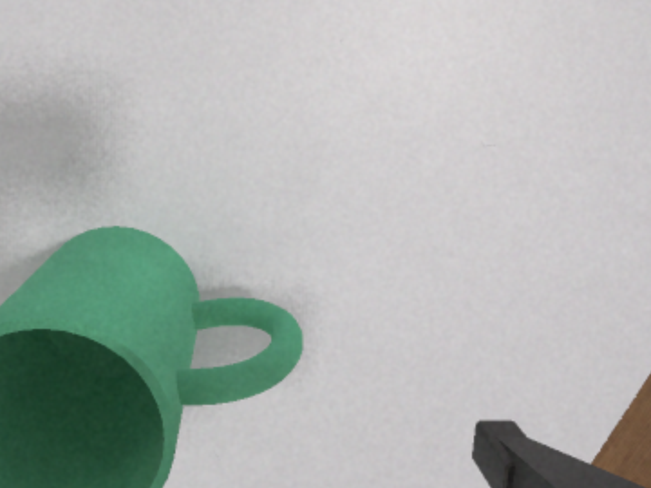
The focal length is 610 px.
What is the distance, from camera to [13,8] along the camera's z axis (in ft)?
0.648

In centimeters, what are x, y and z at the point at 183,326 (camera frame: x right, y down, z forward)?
(-4.6, 2.6, 19.3)

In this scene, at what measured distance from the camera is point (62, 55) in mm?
205

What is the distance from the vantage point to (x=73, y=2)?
0.656ft

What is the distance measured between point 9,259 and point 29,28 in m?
0.089

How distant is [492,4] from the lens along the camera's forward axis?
22.0cm

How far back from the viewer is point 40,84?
0.677 ft

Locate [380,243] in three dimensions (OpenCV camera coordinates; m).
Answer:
(0.020, -0.001, 0.241)

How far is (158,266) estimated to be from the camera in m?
0.204

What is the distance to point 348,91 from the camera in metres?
0.222

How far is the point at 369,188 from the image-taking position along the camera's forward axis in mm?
234

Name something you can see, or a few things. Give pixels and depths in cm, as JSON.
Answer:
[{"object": "mug", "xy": [82, 402], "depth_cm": 21.8}]
